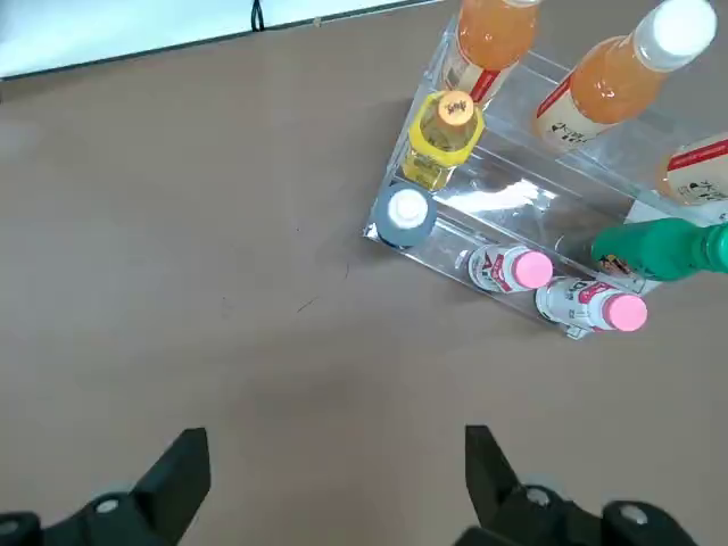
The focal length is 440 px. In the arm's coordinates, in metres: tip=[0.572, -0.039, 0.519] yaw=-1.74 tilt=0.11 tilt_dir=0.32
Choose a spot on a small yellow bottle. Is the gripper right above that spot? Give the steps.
Small yellow bottle: pixel (448, 125)
Spot straight below the gripper: (379, 304)
Gap right in the image ≈ 0.064 m
Gap up in the image ≈ 0.170 m
Image right, in the arm's axes = (cos(yaw), sin(yaw)) = (cos(-1.74), sin(-1.74)) = (-0.168, -0.986)
Image up, in the arm's axes = (-sin(yaw), cos(yaw)) = (0.986, -0.168)
Move = gap right × image right + gap up × image up = 0.064 × (-0.168, -0.986) + 0.170 × (0.986, -0.168) = (0.157, -0.092) m
Goal = tip + move = (0.572, -0.039) + (0.157, -0.092) = (0.729, -0.131) m
Length of the move = √(0.157² + (-0.092)²) = 0.182 m
Lined up (within 0.02 m)? 0.182 ≥ 0.02, so no
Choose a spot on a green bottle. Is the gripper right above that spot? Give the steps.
Green bottle: pixel (668, 249)
Spot straight below the gripper: (379, 304)
Gap right in the image ≈ 0.284 m
Gap up in the image ≈ 0.072 m
Image right, in the arm's axes = (cos(yaw), sin(yaw)) = (cos(-1.74), sin(-1.74)) = (-0.168, -0.986)
Image up, in the arm's axes = (-sin(yaw), cos(yaw)) = (0.986, -0.168)
Move = gap right × image right + gap up × image up = 0.284 × (-0.168, -0.986) + 0.072 × (0.986, -0.168) = (0.023, -0.292) m
Goal = tip + move = (0.572, -0.039) + (0.023, -0.292) = (0.595, -0.331) m
Length of the move = √(0.023² + (-0.292)²) = 0.293 m
Lined up (within 0.02 m)? 0.293 ≥ 0.02, so no
